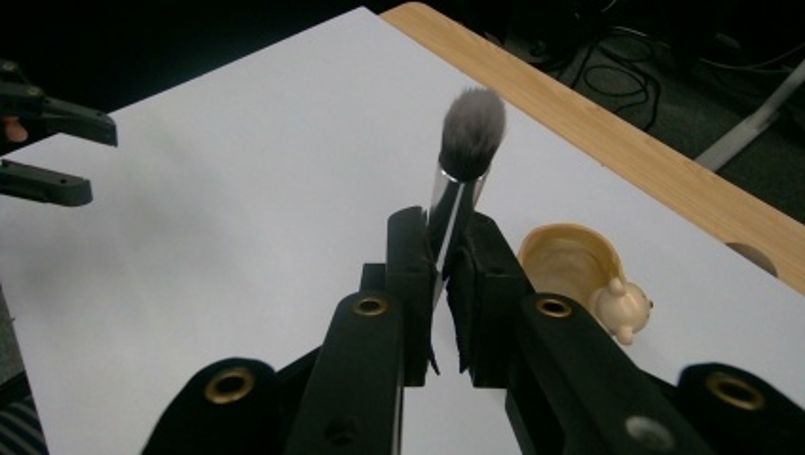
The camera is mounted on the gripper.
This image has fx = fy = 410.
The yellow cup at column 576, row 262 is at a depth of 11.3 inches.
